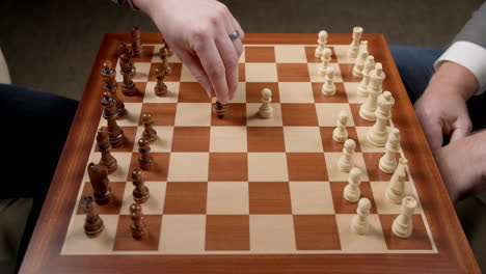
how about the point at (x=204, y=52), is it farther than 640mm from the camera Yes
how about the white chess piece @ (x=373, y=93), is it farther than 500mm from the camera Yes
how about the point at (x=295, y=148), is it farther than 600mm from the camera Yes
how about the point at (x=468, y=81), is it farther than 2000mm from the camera No
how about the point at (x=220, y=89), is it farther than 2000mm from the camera No
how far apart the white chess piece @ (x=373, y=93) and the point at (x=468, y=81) Straight line: 196mm.
